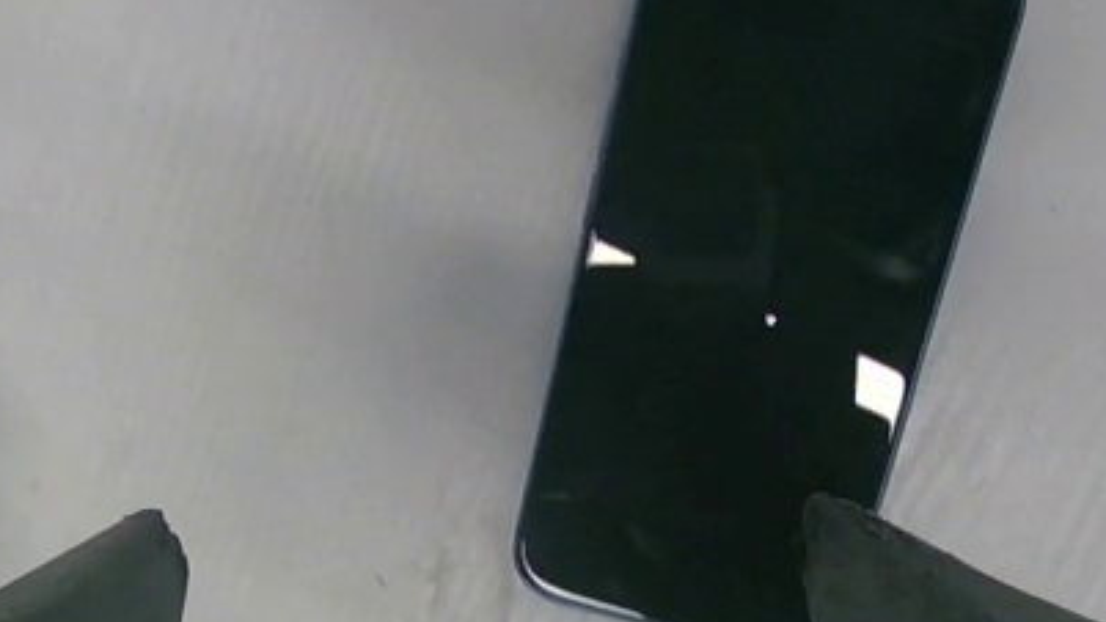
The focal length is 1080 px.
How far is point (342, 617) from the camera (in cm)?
24.3
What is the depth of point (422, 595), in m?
0.240
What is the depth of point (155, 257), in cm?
23.7
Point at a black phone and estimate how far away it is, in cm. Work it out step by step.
Pixel: (774, 251)
Edges: (586, 225), (933, 312)
Size in pixels = sqrt((933 - 586)^2 + (312 - 225)^2) = 358 px
Actual size: about 7.0 cm
Depth = focal length * actual size / size in pixels = 1080 * 7.0 / 358 = 21.1 cm
